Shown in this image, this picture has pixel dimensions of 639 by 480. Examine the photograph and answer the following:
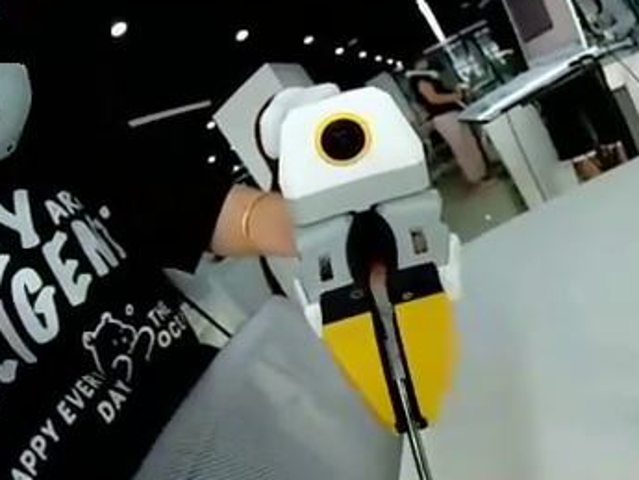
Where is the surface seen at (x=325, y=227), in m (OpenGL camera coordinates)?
(0.003, 0.007, -0.208)

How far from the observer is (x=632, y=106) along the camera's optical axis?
1469 mm

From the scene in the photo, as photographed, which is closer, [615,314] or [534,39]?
[615,314]

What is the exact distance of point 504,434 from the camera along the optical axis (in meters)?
0.223

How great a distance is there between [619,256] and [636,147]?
61.3 centimetres

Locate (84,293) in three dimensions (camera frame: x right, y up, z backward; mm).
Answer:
(-185, -30, -263)

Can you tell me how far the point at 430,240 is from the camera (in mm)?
166

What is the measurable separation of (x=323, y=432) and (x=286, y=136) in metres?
0.251

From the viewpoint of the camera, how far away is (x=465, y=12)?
13.776ft

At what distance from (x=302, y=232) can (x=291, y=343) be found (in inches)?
7.52

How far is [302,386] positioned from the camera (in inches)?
13.48

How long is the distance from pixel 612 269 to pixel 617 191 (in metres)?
0.181

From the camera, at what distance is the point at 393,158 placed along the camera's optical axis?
0.194 meters

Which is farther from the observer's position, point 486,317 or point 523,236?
point 523,236

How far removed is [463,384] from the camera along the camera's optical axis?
301 mm

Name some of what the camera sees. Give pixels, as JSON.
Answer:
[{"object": "thin grey metal cotter pin", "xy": [423, 471]}]

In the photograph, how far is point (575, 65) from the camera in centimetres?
50.6

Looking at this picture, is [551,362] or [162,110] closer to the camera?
[551,362]
